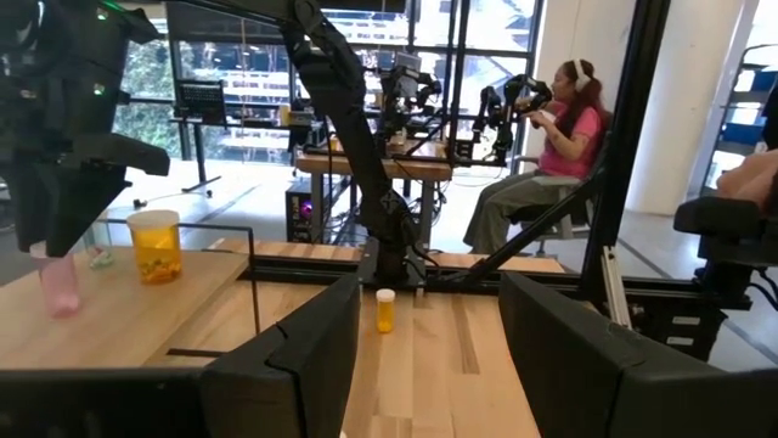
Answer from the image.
<question>For alignment with the pink bottle located at (57, 284), what lateral step should the arm take?
1: left 0.293 metres
2: right 0.293 metres</question>
<answer>1</answer>
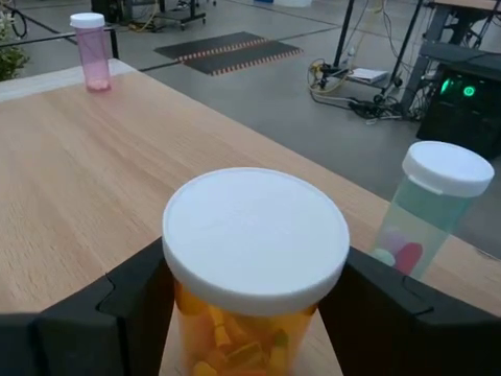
<question>For alignment with the pale green bottle located at (422, 209), what lateral step should the arm take?
1: left 0.065 metres
2: right 0.065 metres</question>
<answer>2</answer>
